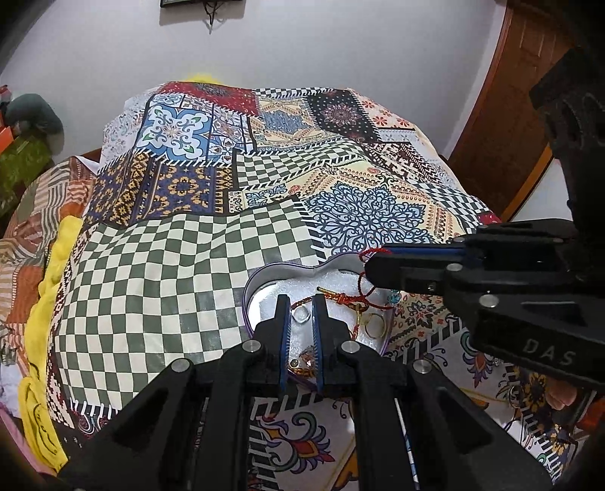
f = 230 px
For this photo, is the surface at column 202, row 172 or the surface at column 417, row 128 closer to the camera?
Answer:
the surface at column 202, row 172
Can you tell how far the surface at column 425, row 265 is from the camera?
Answer:
approx. 96 mm
Which is farther away in this picture, the surface at column 354, row 368 or the surface at column 146, row 139?
Answer:
the surface at column 146, row 139
I'm wondering how far the surface at column 425, row 265 is from the surface at column 417, row 128.
Answer:
approx. 633 mm
Could you tell me how far apart the surface at column 354, row 368 and the surface at column 202, row 172 really are?
Answer:
approx. 318 mm
What's the depth to the surface at column 387, row 204?
Answer:
approx. 243 mm
the depth at the surface at column 153, row 138?
Answer:
approx. 267 mm
